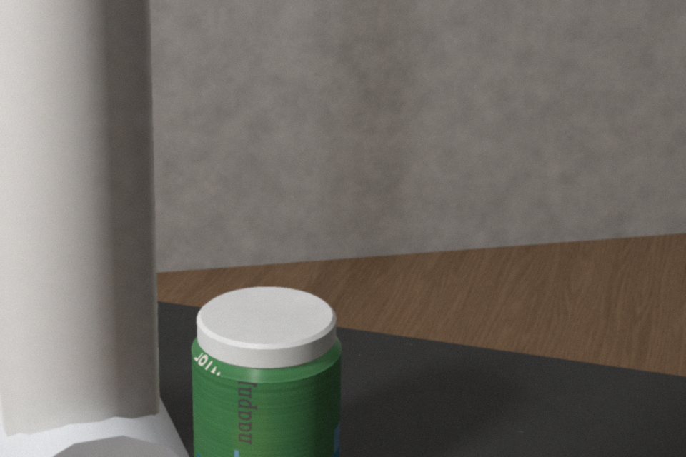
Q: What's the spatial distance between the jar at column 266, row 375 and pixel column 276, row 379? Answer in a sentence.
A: Measured in 3D, the distance from the jar at column 266, row 375 to pixel column 276, row 379 is 0.6cm.
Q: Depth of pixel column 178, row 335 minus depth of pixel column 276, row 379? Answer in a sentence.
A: Measured from the camera, pixel column 178, row 335 sits behind pixel column 276, row 379 by 25.4cm.
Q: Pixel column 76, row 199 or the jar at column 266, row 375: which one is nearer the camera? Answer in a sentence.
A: In the comparison between pixel column 76, row 199 and the jar at column 266, row 375, the closer to the camera is pixel column 76, row 199.
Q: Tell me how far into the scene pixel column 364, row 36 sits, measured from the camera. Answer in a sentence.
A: Looking through the camera, pixel column 364, row 36 is about 323.6cm away.
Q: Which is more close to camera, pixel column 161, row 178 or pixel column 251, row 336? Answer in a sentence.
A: Comparing pixel column 161, row 178 and pixel column 251, row 336, the smaller distance from the camera belongs to pixel column 251, row 336.
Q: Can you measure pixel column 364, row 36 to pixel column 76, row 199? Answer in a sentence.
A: The estimated distance from pixel column 76, row 199 to pixel column 364, row 36 is 279.1cm.
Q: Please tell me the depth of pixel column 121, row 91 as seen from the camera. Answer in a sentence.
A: The estimated depth of pixel column 121, row 91 from the camera is 47.5cm.
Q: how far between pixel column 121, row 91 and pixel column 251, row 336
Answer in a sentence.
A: The estimated distance from pixel column 251, row 336 to pixel column 121, row 91 is 30.0cm.
